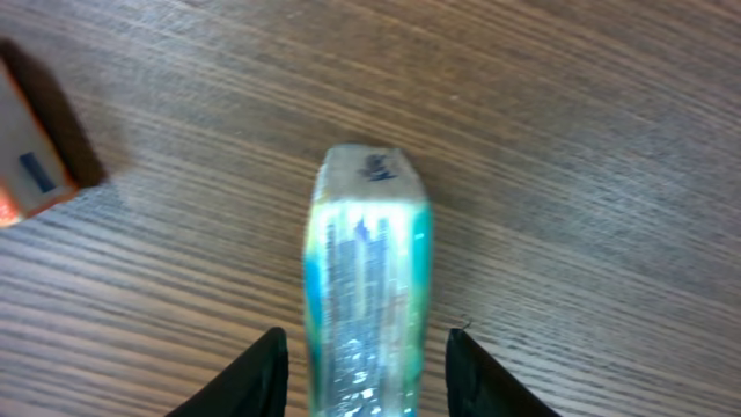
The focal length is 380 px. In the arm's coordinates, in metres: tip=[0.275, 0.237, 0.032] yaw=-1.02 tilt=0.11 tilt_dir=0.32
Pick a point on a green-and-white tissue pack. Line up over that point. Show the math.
Green-and-white tissue pack: at (368, 229)
Spot straight below the gripper: (366, 346)
Error right in the image ≈ 0.000 m
Error up in the image ≈ 0.036 m
Image right, in the arm's axes = (cos(yaw), sin(yaw)) = (cos(-1.02), sin(-1.02)) = (0.523, -0.852)
Image up, in the arm's axes = (-sin(yaw), cos(yaw)) = (0.852, 0.523)
Move = error right × image right + error up × image up = 0.000 × (0.523, -0.852) + 0.036 × (0.852, 0.523) = (0.031, 0.019) m
New position = tip + move = (0.275, 0.237) + (0.031, 0.019) = (0.306, 0.256) m
Length of the move = √(0.031² + 0.019²) = 0.036 m
Lined up before moving (within 0.02 m)? 0.036 ≥ 0.02, so no
